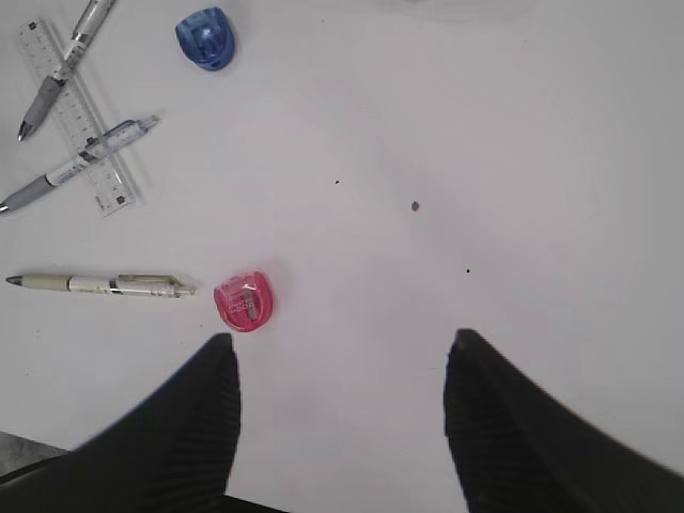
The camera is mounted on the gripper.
**Question:** How should I move, left or right, to get my gripper in line with the blue sharpener near [205, 36]?
**Answer:** left

**Question:** How far are the gripper fingertips from the pink pencil sharpener near [244, 300]? Measure in inches. Number only.
**Answer:** 10

**Question:** How much further along its pointing direction must the tool tip go to reach the level of the cream pen near [102, 284]? Measure in inches. Number only.
**Answer:** 10

**Question:** How far forward of the tool tip is the blue sharpener near [205, 36], along the tool axis? Measure in inches. Number only.
**Answer:** 12

**Question:** From the gripper's perspective, how far above or below its aim is the blue sharpener near [205, 36]? Measure in inches. Number only. Use signs: + is up.
**Answer:** 2

**Question:** I need to line up with the cream pen near [102, 284]. How far sideways? Measure in inches. Number only. Count right as positive.
**Answer:** -7

